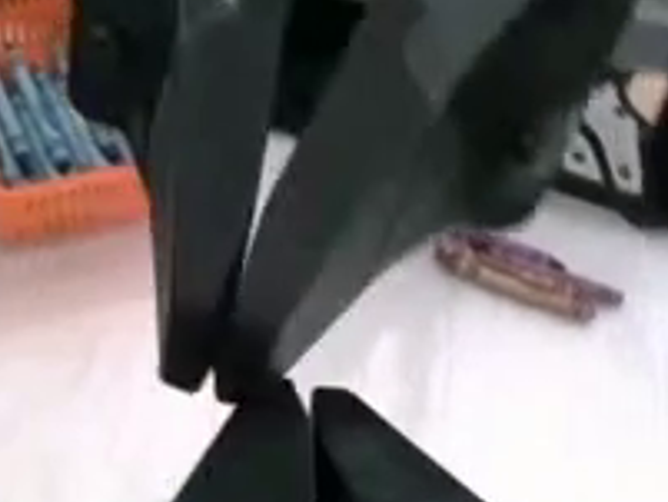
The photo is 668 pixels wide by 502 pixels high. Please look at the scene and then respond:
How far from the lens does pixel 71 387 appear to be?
47.9 cm

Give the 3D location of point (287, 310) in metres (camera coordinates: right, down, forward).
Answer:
(-0.005, 0.006, 0.111)

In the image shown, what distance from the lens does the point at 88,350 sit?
492 mm

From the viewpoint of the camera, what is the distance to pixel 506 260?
0.617 metres

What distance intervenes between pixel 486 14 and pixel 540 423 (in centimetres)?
45.0

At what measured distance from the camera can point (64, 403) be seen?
47.3cm

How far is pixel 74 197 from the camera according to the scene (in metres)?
0.495

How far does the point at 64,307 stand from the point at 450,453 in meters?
0.199

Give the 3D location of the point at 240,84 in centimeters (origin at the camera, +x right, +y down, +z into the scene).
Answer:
(-1.1, -2.0, 12.8)

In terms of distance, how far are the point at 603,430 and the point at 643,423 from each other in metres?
0.026

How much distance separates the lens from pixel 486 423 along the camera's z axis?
552mm

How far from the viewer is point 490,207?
163 mm

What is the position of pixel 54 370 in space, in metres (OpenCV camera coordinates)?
(-0.128, 0.055, 0.480)

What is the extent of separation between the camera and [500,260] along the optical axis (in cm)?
61.5

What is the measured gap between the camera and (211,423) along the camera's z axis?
19.42 inches
